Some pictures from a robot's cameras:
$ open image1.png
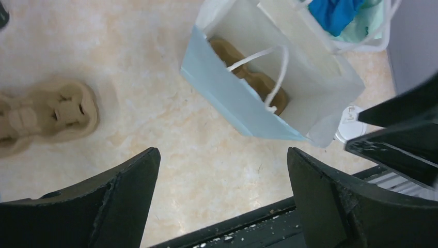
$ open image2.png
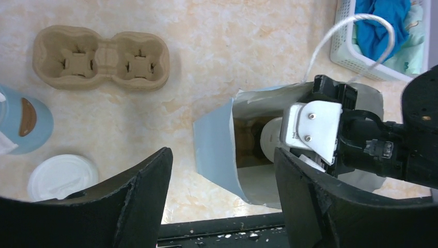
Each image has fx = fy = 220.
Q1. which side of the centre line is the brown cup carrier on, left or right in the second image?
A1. Left

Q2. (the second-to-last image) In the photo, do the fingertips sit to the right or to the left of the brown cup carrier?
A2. Right

